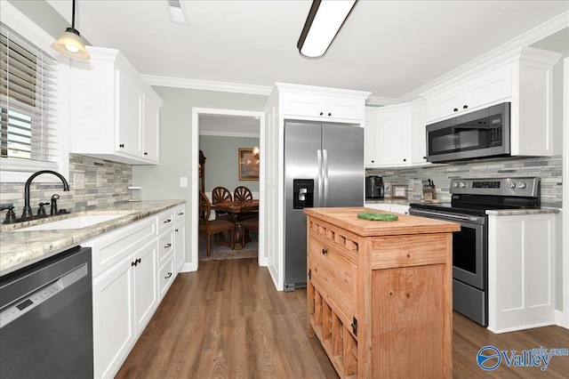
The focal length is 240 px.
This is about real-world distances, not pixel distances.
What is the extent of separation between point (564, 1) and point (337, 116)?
6.11 ft

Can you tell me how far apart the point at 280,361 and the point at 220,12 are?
257cm

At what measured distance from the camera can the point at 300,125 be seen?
266cm

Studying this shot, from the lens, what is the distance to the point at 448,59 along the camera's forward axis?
8.63 ft

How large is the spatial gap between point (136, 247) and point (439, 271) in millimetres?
1798

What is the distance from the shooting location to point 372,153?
3.49 m

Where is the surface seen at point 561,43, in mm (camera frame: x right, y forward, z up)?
(2280, 2004, 1204)

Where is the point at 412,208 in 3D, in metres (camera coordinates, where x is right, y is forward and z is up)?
(1.39, 2.64, -0.21)

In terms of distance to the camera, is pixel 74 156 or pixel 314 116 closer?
pixel 74 156

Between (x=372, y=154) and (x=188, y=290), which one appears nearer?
(x=188, y=290)

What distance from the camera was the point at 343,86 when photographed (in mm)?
3371

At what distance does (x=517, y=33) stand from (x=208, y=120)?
15.8ft

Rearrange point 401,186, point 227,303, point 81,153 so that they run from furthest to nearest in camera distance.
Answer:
point 401,186, point 227,303, point 81,153

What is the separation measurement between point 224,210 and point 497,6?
155 inches

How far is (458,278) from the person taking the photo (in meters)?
2.15

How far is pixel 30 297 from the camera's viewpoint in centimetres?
79

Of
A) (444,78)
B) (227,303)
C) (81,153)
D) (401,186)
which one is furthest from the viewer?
(401,186)

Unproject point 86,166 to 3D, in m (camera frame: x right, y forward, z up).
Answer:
(-1.77, 2.18, 0.20)

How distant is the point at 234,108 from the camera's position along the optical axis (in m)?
3.33

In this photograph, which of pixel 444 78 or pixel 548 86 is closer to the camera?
pixel 548 86

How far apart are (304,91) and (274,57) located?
1.53ft

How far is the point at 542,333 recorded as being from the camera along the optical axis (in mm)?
1897

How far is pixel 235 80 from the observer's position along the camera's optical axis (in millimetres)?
3152
